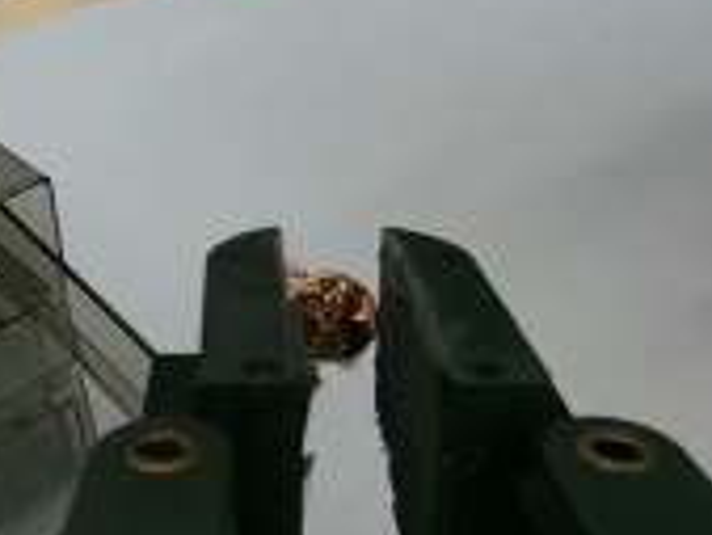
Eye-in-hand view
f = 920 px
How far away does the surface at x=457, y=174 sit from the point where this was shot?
38.9 cm
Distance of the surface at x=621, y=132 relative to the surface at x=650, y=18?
12.2 cm
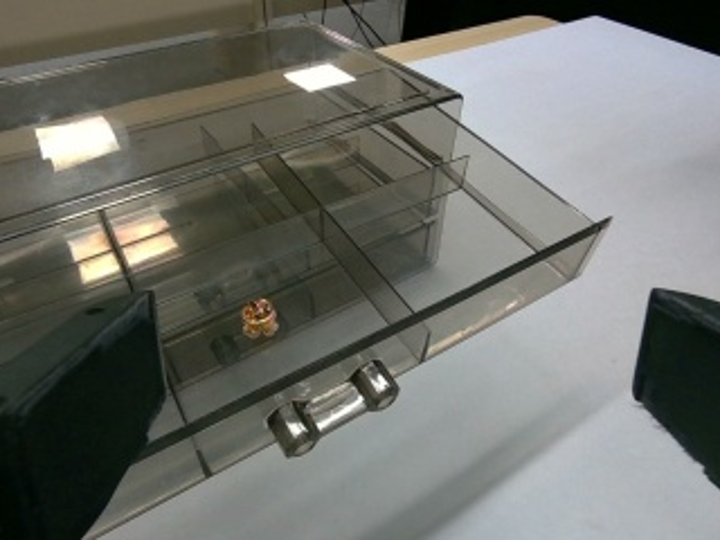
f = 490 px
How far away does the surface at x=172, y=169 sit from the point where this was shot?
17.8 cm
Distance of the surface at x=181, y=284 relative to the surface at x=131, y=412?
11.0 cm
